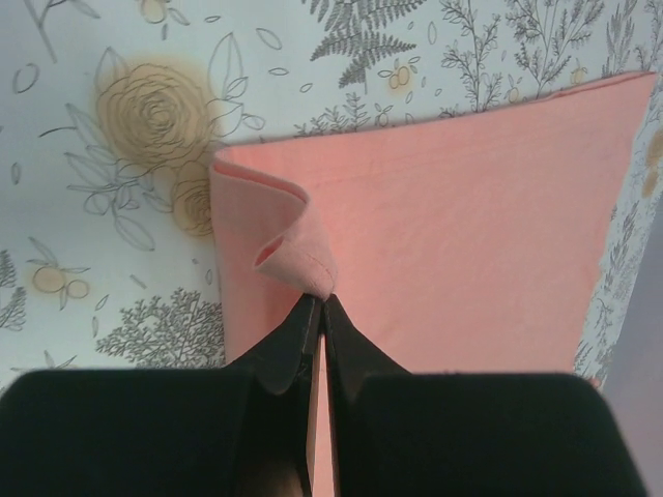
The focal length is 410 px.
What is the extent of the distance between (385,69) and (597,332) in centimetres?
45.0

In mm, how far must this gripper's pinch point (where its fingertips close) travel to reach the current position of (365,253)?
97

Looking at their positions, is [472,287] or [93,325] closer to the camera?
[93,325]

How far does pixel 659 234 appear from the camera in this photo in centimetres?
47.1

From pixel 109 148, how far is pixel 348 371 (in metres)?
0.133

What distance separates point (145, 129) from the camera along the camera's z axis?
0.159 metres

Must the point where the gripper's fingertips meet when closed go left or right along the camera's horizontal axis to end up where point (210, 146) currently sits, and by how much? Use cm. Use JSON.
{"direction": "left", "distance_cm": 4.7}

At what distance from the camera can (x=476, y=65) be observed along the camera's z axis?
233 millimetres

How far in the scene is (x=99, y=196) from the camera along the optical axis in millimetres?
159

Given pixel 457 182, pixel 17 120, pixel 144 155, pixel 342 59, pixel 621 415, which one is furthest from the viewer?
pixel 621 415

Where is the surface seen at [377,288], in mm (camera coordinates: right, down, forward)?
(34, 23, 258)

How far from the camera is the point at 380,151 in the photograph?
0.721 feet

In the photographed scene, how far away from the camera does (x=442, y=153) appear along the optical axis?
0.244 metres

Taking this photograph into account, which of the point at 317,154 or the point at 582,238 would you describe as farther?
the point at 582,238

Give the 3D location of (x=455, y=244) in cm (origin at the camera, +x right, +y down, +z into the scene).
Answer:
(9.2, -0.5, 28.2)

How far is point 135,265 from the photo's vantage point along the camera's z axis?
176 millimetres

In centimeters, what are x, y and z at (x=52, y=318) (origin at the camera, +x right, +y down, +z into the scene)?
(-11.2, 2.7, 16.7)

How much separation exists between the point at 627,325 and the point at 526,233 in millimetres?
341

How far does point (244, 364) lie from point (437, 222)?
0.209m

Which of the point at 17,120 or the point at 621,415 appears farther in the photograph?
the point at 621,415

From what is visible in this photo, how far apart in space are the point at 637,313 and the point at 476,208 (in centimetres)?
40.2

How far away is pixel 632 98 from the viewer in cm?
33.3

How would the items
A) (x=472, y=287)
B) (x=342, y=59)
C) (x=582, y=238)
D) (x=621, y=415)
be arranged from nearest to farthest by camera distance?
(x=342, y=59), (x=472, y=287), (x=582, y=238), (x=621, y=415)

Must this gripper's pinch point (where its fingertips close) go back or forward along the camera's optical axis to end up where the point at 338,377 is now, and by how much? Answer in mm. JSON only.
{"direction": "back", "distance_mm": 76}

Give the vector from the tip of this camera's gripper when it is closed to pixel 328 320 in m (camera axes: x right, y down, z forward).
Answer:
(0.003, 0.001, -0.038)

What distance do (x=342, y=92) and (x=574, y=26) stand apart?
185 millimetres

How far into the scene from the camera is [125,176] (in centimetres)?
16.2
